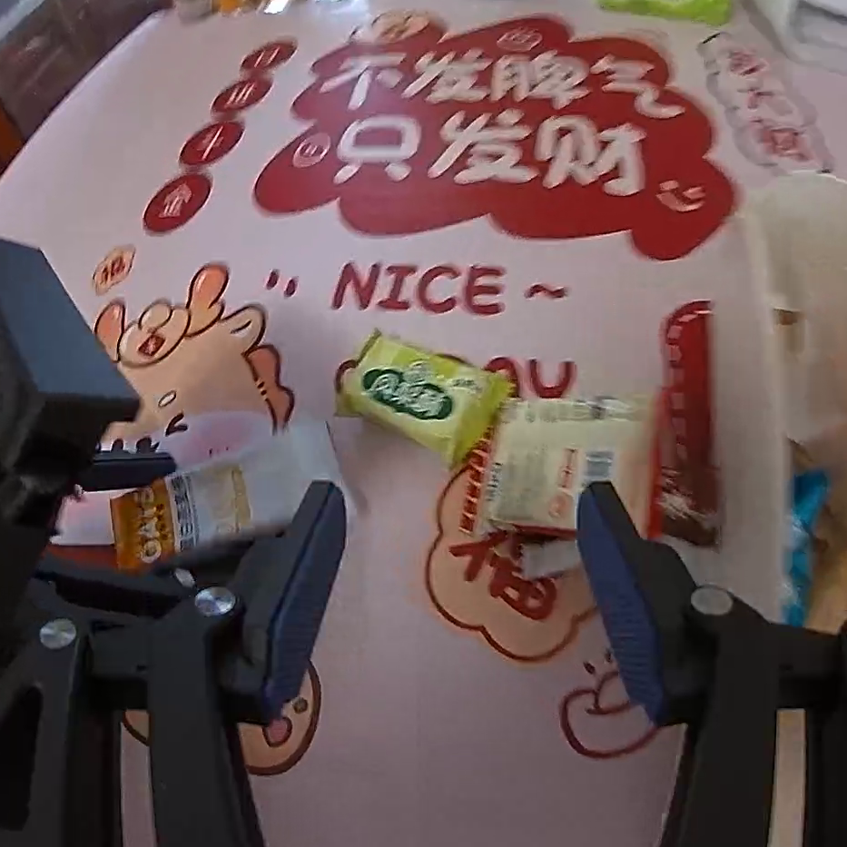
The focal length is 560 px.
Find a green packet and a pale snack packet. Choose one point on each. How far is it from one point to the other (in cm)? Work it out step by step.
Green packet: at (440, 402), depth ≈ 23.8 cm
Pale snack packet: at (243, 496), depth ≈ 21.6 cm
Offset across the image ≈ 9.1 cm
Depth offset = 23.8 − 21.6 = 2.2 cm
Distance = √(offset across the image² + depth offset²) = √(9.1² + 2.2²) = 9.4 cm
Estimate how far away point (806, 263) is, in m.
0.244
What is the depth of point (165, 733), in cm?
4.9
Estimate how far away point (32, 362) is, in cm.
10.0
